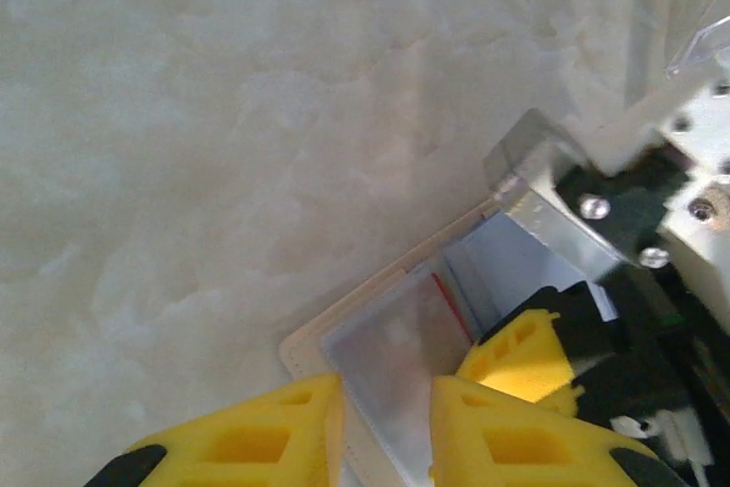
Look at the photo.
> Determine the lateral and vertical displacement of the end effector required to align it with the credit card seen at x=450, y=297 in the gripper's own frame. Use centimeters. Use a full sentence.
The alignment correction needed for the credit card seen at x=450, y=297 in the end effector's frame is 2.7 cm to the right and 4.4 cm down.
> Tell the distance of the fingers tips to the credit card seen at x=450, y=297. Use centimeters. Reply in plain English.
Distance from the fingertips to the credit card seen at x=450, y=297: 11.2 cm.
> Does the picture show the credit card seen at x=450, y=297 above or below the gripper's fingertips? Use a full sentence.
The credit card seen at x=450, y=297 appears above the gripper's fingertips in the picture.
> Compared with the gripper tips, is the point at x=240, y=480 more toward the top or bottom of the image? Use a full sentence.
The point at x=240, y=480 is closer to the bottom edge than the gripper tips.
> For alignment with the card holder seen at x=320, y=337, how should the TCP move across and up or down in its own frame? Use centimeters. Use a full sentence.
To center the card holder seen at x=320, y=337 on the tool axis, the gripper moves 2.5 cm to the left and 4.7 cm down.
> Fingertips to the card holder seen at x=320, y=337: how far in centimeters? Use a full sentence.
Distance from the claw tips to the card holder seen at x=320, y=337 is estimated at 9.4 cm.
